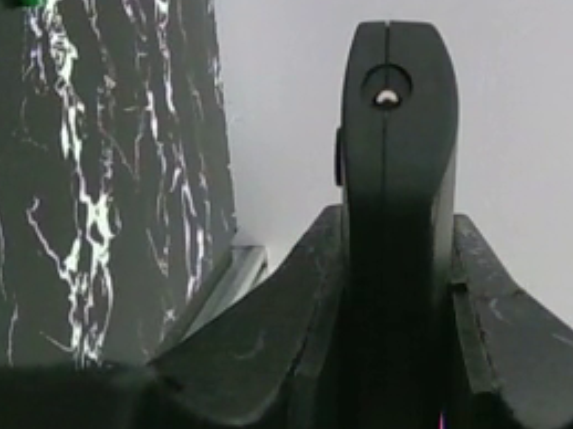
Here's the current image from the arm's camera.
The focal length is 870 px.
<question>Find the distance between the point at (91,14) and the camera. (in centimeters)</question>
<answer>43.4 cm</answer>
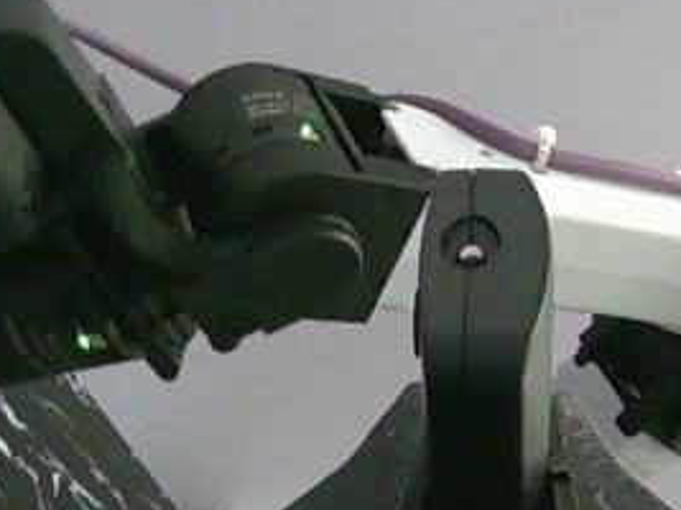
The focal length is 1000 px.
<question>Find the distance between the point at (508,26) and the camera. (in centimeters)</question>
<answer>81.4 cm</answer>
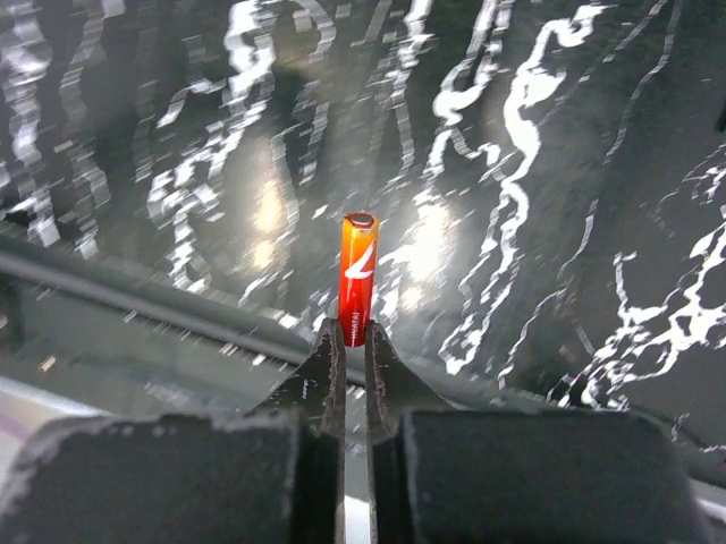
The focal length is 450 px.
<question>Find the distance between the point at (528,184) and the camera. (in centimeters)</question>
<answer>27.0 cm</answer>
